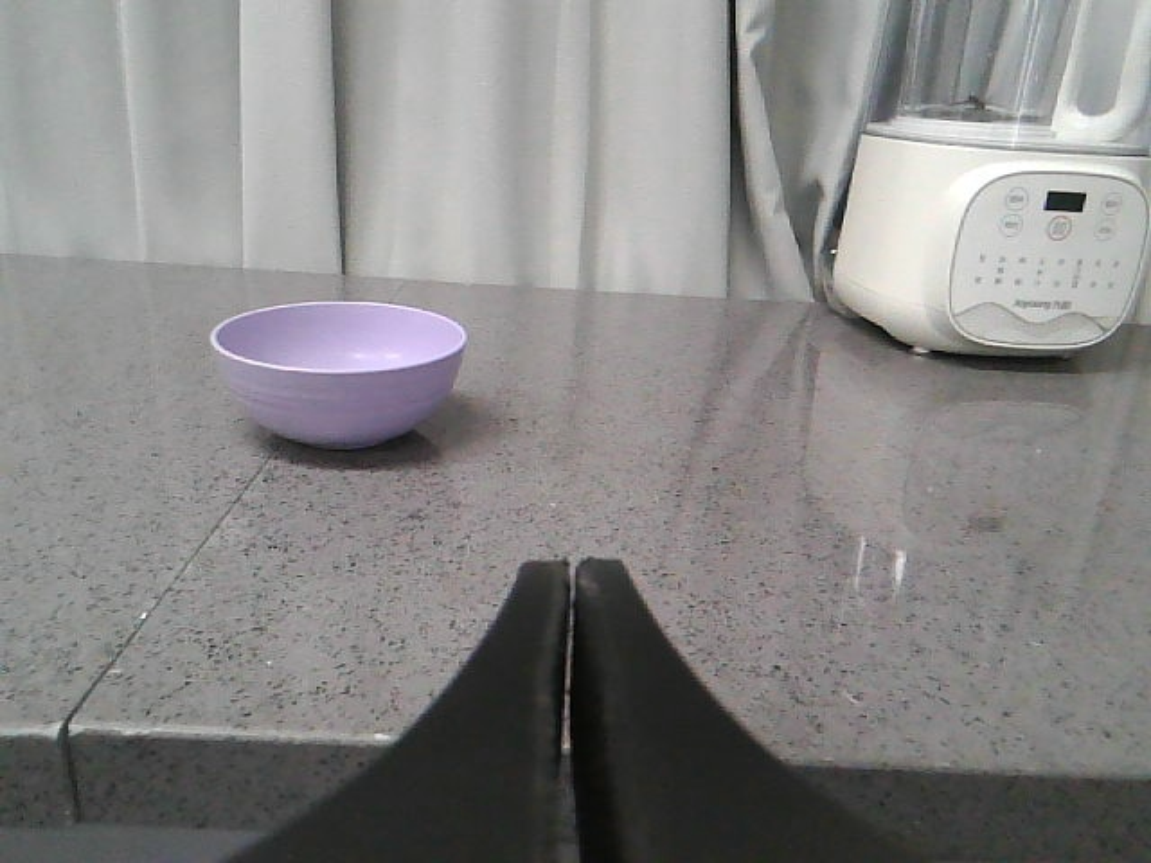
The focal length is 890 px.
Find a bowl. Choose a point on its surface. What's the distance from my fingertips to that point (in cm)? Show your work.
Where the fingertips would meet: pixel (575, 625), depth: about 12.0 cm
Bowl: pixel (339, 373), depth: about 42.8 cm
Ahead = object depth - fingertip depth = 42.8 - 12.0 = 30.8 cm
Right of the fingertips: about -11.3 cm
Down from the fingertips: about -4.4 cm
Straight-line distance = sqrt(ahead^2 + right^2 + down^2) = sqrt(30.8^2 + (-11.3)^2 + (-4.4)^2) = 33.1 cm
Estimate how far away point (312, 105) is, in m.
0.81
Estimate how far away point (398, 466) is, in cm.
46.7
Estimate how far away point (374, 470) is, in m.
0.46
